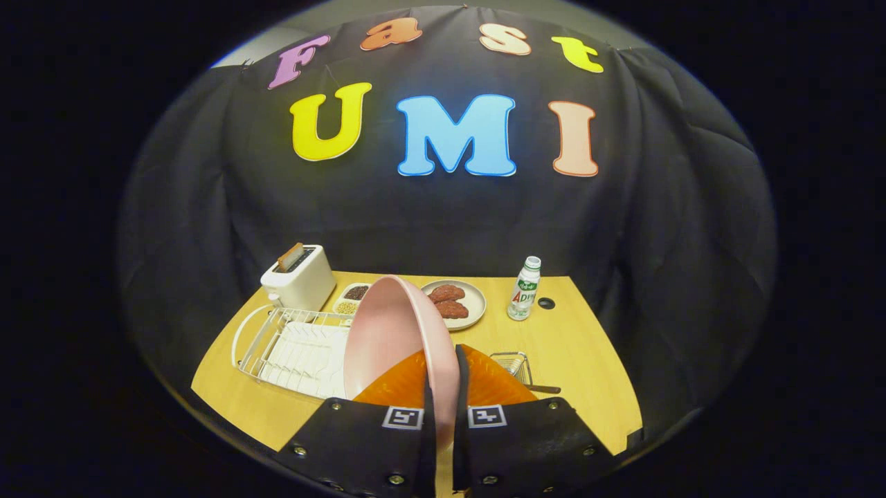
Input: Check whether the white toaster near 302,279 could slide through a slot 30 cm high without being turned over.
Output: Yes
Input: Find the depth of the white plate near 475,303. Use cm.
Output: Approx. 64 cm
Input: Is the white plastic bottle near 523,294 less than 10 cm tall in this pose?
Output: No
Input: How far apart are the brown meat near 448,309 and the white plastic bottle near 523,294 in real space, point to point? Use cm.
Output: Approx. 21 cm
